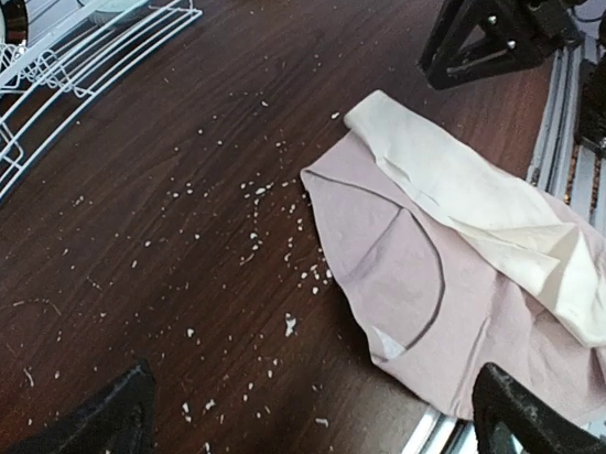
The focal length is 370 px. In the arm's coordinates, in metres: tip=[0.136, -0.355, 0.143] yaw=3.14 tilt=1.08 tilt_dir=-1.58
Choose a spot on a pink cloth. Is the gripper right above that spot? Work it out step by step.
Pink cloth: pixel (439, 315)
Spot straight below the gripper: (313, 417)
Error right in the image ≈ 0.085 m
Error up in the image ≈ 0.062 m
Image right, in the arm's axes = (cos(yaw), sin(yaw)) = (cos(3.14), sin(3.14)) = (-1.000, 0.002)
Image up, in the arm's axes = (-sin(yaw), cos(yaw)) = (-0.002, -1.000)
Move = error right × image right + error up × image up = 0.085 × (-1.000, 0.002) + 0.062 × (-0.002, -1.000) = (-0.085, -0.062) m
Goal = tip + move = (0.136, -0.355) + (-0.085, -0.062) = (0.051, -0.417) m
Length of the move = √((-0.085)² + (-0.062)²) = 0.105 m
Lined up (within 0.02 m)? 0.105 ≥ 0.02, so no
